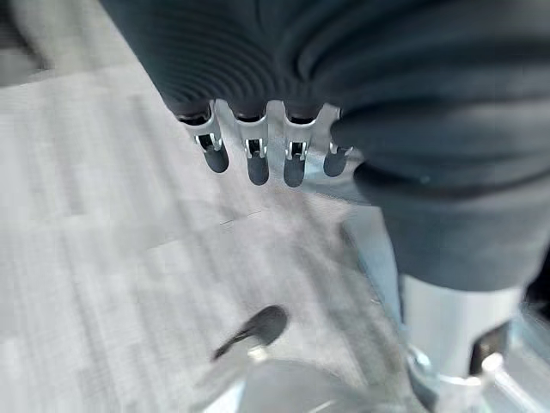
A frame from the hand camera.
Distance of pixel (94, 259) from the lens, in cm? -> Depth: 59.3 cm.
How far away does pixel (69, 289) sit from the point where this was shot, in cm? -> Approximately 56.5 cm.
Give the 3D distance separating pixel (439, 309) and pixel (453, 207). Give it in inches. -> It comes to 1.5 in.
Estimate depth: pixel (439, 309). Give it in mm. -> It's about 82 mm away.
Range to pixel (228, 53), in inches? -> 2.5 in.
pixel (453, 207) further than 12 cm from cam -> Nope
